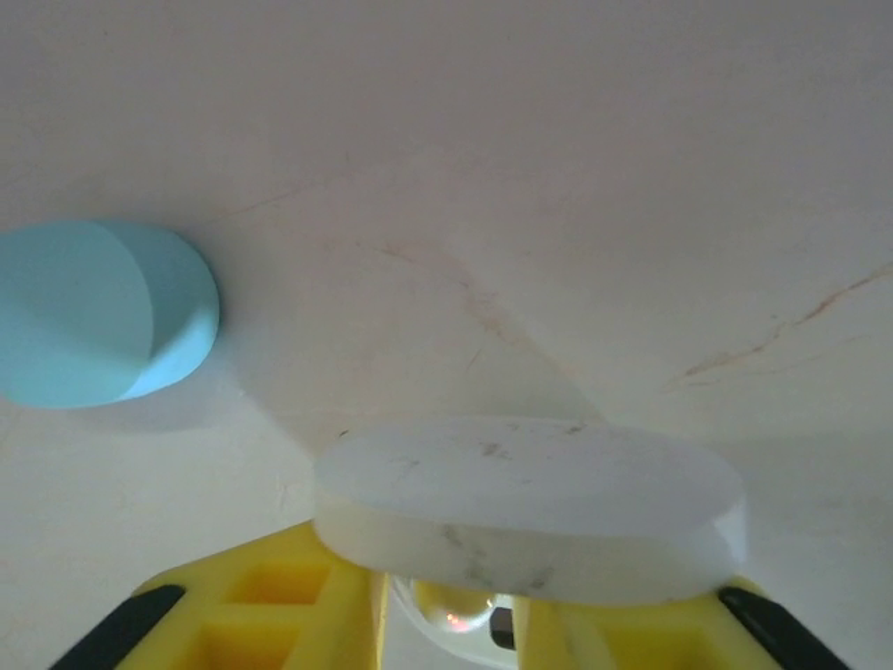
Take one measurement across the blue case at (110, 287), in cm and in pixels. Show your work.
Actual size: about 3.8 cm
Endpoints: (110, 221), (110, 404)
Size in pixels = 404 - 221 = 183 px
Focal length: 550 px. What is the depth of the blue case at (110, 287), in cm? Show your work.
Depth = focal length * actual size / size in pixels = 550 * 3.8 / 183 = 11.4 cm
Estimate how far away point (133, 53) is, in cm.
13.0
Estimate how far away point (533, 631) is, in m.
0.072
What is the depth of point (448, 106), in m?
0.107
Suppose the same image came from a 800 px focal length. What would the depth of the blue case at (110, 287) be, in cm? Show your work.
Depth = focal length * actual size / size in pixels = 800 * 3.8 / 183 = 16.6 cm
